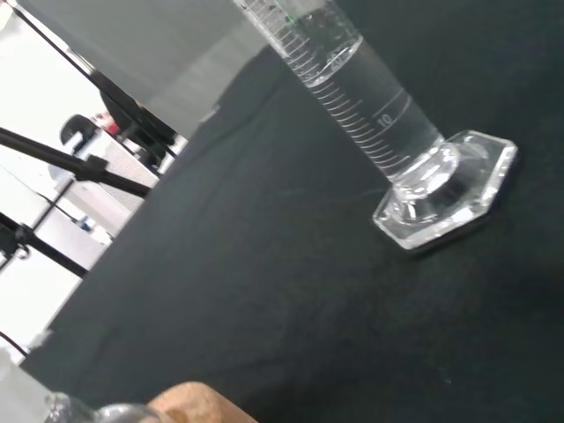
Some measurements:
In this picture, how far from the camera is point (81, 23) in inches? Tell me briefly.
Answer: The camera sees point (81, 23) at a depth of 84.0 inches.
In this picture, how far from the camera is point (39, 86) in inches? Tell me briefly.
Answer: The camera sees point (39, 86) at a depth of 232.2 inches.
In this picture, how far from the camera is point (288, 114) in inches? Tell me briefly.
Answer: The camera sees point (288, 114) at a depth of 19.4 inches.
